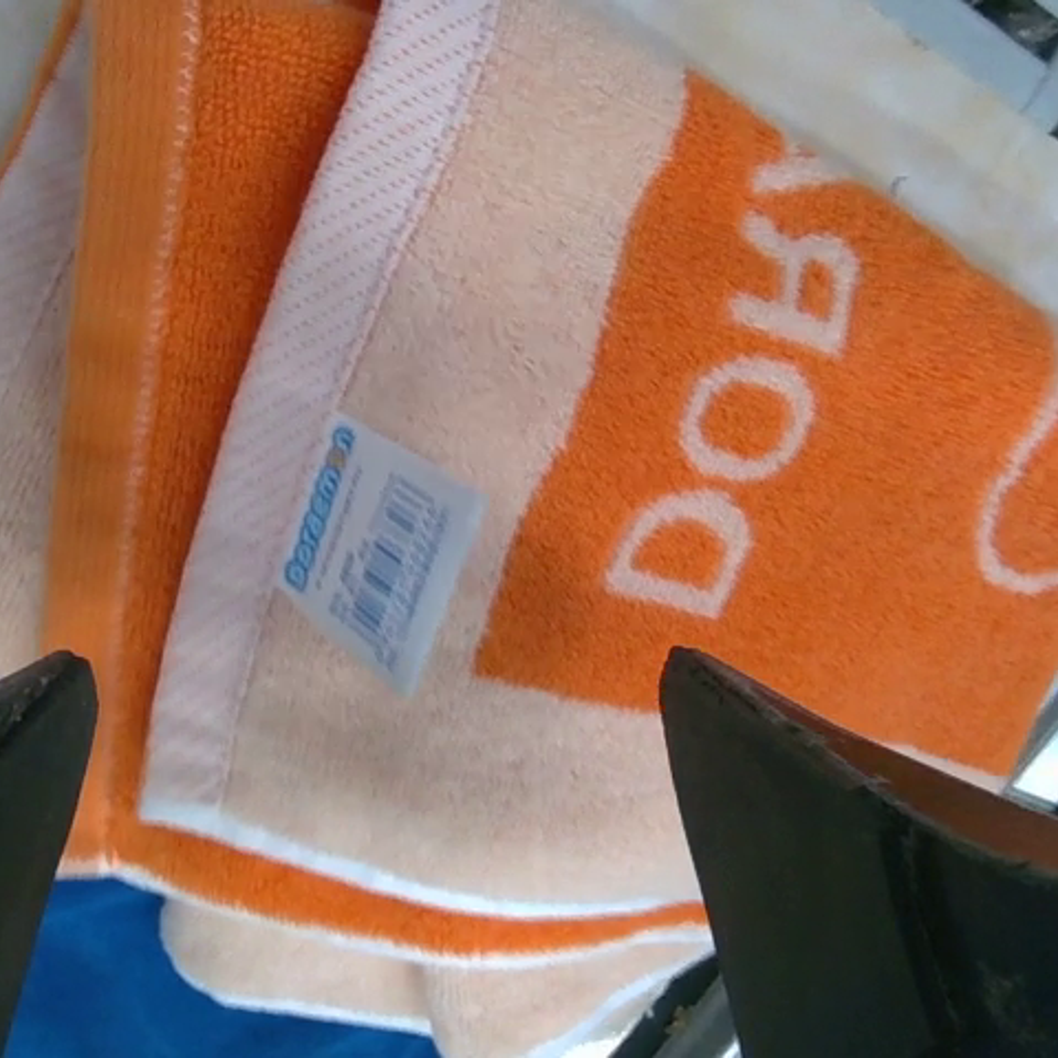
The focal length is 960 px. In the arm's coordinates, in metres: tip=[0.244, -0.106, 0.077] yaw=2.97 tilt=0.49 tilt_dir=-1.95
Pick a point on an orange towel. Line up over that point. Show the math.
Orange towel: pixel (699, 441)
Going straight down, the gripper lands at: (365, 606)
Gap right in the image ~ 0.061 m
Gap up in the image ~ 0.026 m
Image right, in the arm's axes = (cos(yaw), sin(yaw)) = (cos(2.97), sin(2.97)) = (-0.985, 0.171)
Image up, in the arm's axes = (-sin(yaw), cos(yaw)) = (-0.171, -0.985)
Move = gap right * image right + gap up * image up = 0.061 * (-0.985, 0.171) + 0.026 * (-0.171, -0.985) = (-0.065, -0.015) m
Goal = tip + move = (0.244, -0.106) + (-0.065, -0.015) = (0.179, -0.121) m
Length of the move = sqrt((-0.065)**2 + (-0.015)**2) = 0.067 m
Lined up to begin with (within 0.02 m)? 0.067 >= 0.02, so no
